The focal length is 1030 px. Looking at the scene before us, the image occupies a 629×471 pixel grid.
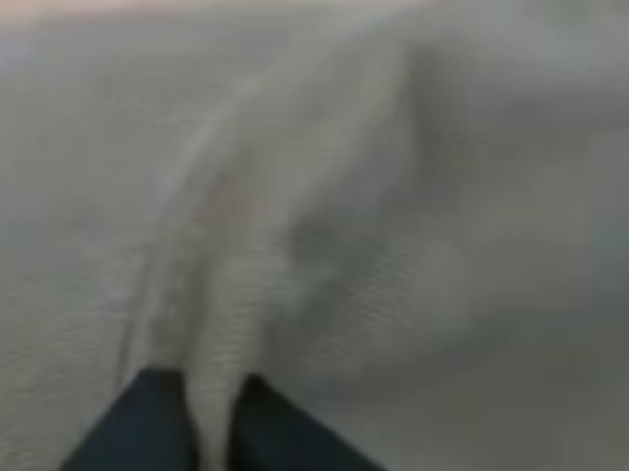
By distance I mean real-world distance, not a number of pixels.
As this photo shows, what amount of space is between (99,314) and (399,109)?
0.155ft

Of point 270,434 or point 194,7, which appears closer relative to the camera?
point 270,434

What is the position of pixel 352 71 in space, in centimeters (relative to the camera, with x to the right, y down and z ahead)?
(0.4, -2.1, 13.3)

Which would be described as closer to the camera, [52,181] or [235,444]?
[235,444]

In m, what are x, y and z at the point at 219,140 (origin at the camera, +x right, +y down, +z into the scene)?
(-0.012, -0.011, 0.125)

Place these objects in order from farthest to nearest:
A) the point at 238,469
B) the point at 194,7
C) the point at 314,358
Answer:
1. the point at 194,7
2. the point at 314,358
3. the point at 238,469

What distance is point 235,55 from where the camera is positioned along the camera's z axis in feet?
0.450

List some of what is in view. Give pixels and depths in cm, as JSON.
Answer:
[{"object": "beige hat", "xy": [20, 267], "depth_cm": 10.9}]

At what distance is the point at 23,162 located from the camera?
12.0 centimetres

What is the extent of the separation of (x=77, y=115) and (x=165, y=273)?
29mm

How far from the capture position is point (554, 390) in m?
0.137

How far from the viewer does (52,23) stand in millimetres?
144

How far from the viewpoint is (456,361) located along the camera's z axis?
127 millimetres

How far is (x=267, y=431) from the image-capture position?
0.088 m

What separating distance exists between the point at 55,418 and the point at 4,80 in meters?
0.050

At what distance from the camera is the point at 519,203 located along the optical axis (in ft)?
0.433

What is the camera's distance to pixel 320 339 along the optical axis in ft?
0.369
